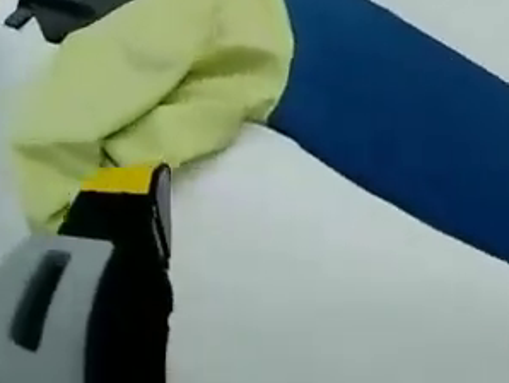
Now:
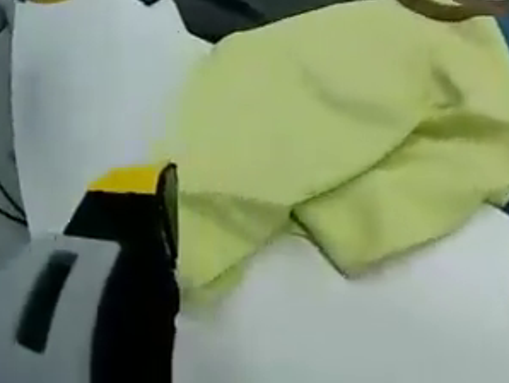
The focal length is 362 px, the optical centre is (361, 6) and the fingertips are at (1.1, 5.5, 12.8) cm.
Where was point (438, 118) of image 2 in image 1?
[208, 58]
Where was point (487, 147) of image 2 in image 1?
[253, 76]
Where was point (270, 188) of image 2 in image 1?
[88, 133]
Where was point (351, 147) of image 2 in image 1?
[143, 92]
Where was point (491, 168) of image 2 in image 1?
[254, 91]
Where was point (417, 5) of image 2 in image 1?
out of view
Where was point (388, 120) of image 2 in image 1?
[172, 67]
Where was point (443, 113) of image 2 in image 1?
[213, 53]
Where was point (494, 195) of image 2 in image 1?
[253, 113]
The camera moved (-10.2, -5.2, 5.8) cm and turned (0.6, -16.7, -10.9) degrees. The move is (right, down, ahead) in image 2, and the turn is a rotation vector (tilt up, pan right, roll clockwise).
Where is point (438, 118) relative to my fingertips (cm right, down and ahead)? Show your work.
Same point in image 1: (208, 58)
Lens distortion: too large to triangulate
Depth by eye: about 24.4 cm
Right of the camera: about 5.5 cm
Down from the camera: about 8.0 cm
Offset = (right, down, depth) - fingertips = (5.5, 8.0, 24.4) - (1.1, 5.5, 12.8) = (4.4, 2.5, 11.6) cm
Would closing now pinch that exact spot? no
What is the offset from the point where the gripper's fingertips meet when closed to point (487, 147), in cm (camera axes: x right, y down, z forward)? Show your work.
Same point in image 1: (253, 76)
Lens distortion: too large to triangulate
Depth by eye: about 22.8 cm
Right of the camera: about 8.8 cm
Down from the camera: about 9.9 cm
Offset = (right, down, depth) - fingertips = (8.8, 9.9, 22.8) - (1.1, 5.5, 12.8) = (7.7, 4.4, 10.0) cm
Would closing now pinch that exact spot? no
